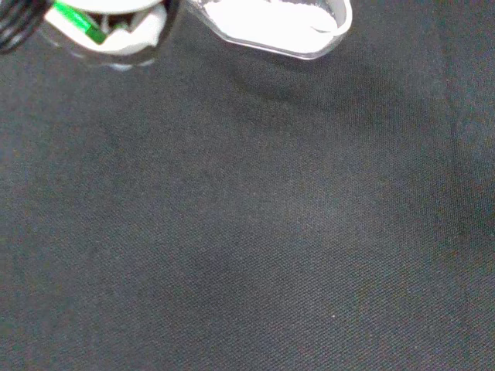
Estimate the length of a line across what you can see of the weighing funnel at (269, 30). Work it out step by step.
True size: about 5.4 cm
Edge pixels: (211, 30), (348, 30)
Apparent size = 348 - 211 = 137 px
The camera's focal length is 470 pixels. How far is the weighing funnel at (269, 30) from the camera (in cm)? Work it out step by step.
Distance = focal length * true size / apparent size = 470 * 5.4 / 137 = 18.5 cm
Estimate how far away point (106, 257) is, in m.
0.15
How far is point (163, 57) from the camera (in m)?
0.18
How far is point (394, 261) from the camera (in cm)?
15.7
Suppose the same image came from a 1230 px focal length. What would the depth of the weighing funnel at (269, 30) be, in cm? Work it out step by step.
Distance = focal length * true size / apparent size = 1230 * 5.4 / 137 = 48.5 cm
